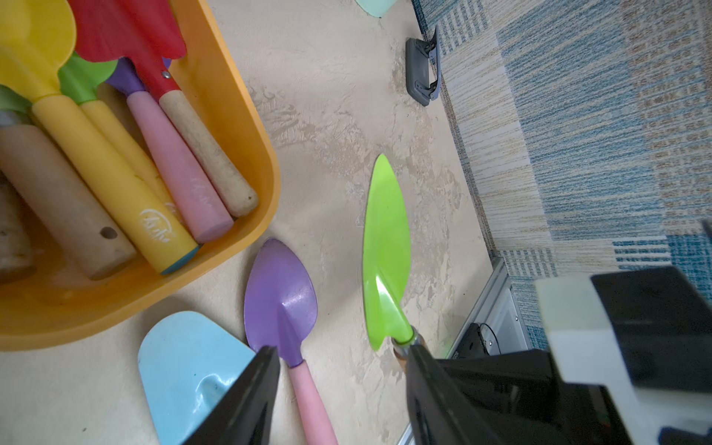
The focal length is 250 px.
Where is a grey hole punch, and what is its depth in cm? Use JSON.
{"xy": [424, 91], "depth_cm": 42.2}
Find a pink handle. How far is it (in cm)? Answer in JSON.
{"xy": [208, 220], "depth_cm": 15.5}
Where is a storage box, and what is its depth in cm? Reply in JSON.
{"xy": [55, 306], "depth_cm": 13.6}
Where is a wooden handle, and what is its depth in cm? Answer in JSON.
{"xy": [236, 192], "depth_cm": 17.0}
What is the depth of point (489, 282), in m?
0.522
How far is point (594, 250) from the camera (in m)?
0.465
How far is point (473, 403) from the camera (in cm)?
16.8
